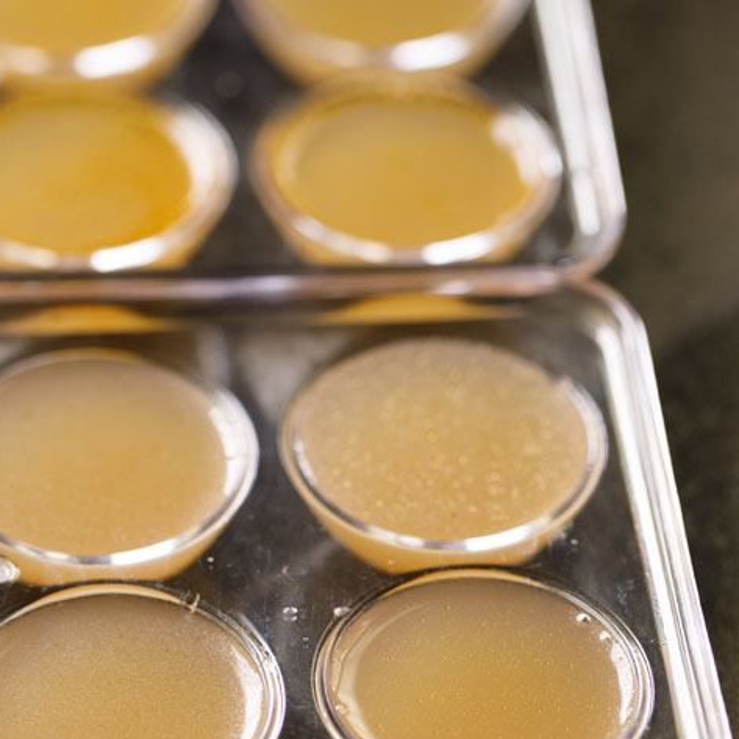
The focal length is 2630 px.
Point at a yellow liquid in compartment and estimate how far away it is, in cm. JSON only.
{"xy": [480, 686], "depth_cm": 33.8}
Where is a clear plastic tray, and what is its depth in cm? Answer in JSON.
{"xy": [227, 577], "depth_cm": 35.1}
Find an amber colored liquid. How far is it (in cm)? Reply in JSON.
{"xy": [111, 700], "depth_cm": 33.5}
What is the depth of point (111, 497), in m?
0.358
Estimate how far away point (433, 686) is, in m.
0.338
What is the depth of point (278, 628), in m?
0.345
